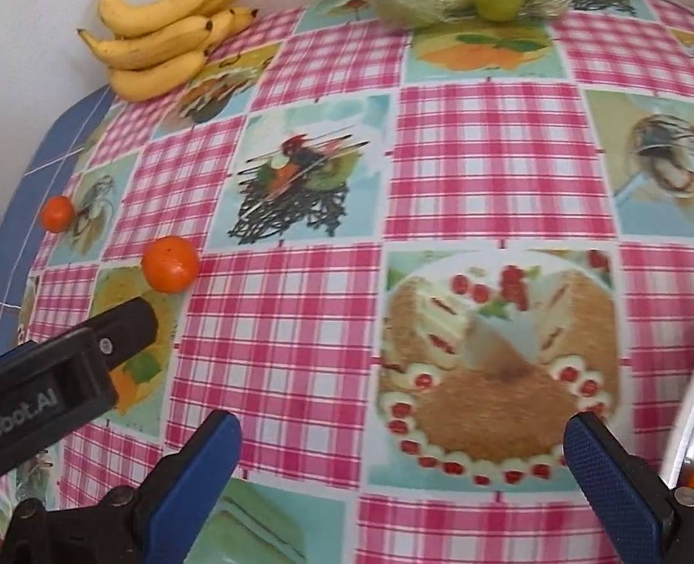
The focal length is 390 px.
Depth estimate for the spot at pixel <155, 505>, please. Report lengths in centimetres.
Its depth is about 7 cm.
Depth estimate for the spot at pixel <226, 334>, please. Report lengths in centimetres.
Its depth is about 21 cm.
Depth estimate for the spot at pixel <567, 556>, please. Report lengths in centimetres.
Its depth is about 11 cm.
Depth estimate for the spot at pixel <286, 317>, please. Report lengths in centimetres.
Its depth is about 21 cm.
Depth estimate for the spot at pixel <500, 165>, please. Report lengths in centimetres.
Its depth is about 20 cm.
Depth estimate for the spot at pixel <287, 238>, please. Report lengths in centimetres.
Its depth is about 23 cm.
